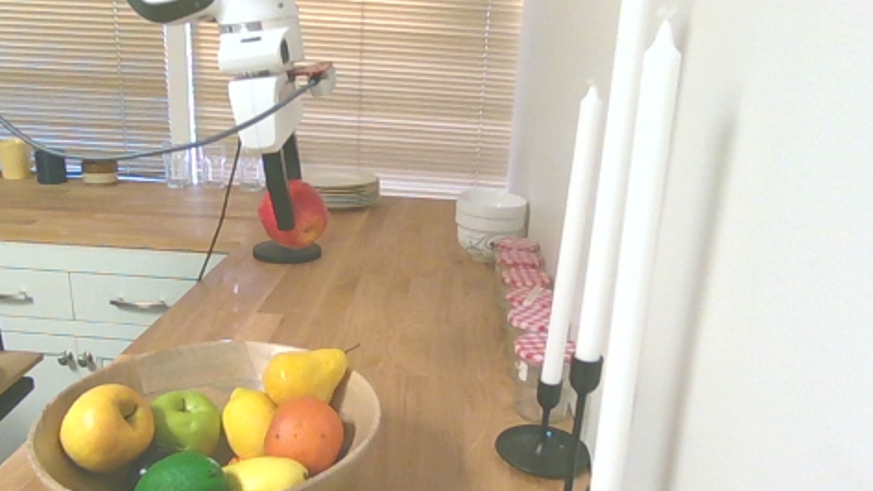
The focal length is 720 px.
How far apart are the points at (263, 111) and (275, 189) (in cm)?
10.6
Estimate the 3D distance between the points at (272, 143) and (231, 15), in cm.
14.1
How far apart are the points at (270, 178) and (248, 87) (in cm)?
11.1
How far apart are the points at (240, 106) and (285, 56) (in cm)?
7.3
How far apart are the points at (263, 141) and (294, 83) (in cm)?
17.6
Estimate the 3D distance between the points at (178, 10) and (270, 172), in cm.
18.8
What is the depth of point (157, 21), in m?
0.76
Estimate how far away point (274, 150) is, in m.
0.77
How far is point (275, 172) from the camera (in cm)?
78.7
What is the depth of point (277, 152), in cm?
77.2
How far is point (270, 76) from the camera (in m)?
0.71
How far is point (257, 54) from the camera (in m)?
0.71
